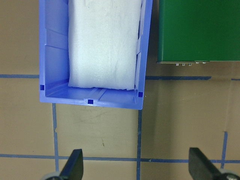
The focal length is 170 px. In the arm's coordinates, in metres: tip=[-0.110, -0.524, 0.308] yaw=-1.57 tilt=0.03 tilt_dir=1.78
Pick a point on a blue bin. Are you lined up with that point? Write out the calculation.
Blue bin: at (52, 56)
Spot straight below the gripper: (130, 109)
Gap right in the image: about -0.157 m
Gap up in the image: about 0.107 m
Image right, in the arm's axes = (cos(yaw), sin(yaw)) = (cos(-1.57), sin(-1.57)) = (0.001, -1.000)
Image up, in the arm's axes = (-sin(yaw), cos(yaw)) = (1.000, 0.001)
Move = gap right * image right + gap up * image up = -0.157 * (0.001, -1.000) + 0.107 * (1.000, 0.001) = (0.107, 0.157) m
New position = tip + move = (-0.110, -0.524) + (0.107, 0.157) = (-0.003, -0.367) m
Distance to move = sqrt(0.107^2 + 0.157^2) = 0.190 m
Lined up (within 0.02 m)? 0.190 >= 0.02, so no
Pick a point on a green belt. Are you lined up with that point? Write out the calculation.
Green belt: at (198, 30)
Spot straight below the gripper: (130, 109)
Gap right in the image: about 0.149 m
Gap up in the image: about 0.157 m
Image right, in the arm's axes = (cos(yaw), sin(yaw)) = (cos(-1.57), sin(-1.57)) = (0.001, -1.000)
Image up, in the arm's axes = (-sin(yaw), cos(yaw)) = (1.000, 0.001)
Move = gap right * image right + gap up * image up = 0.149 * (0.001, -1.000) + 0.157 * (1.000, 0.001) = (0.157, -0.149) m
New position = tip + move = (-0.110, -0.524) + (0.157, -0.149) = (0.047, -0.673) m
Distance to move = sqrt(0.157^2 + (-0.149)^2) = 0.216 m
Lined up (within 0.02 m)? 0.216 >= 0.02, so no
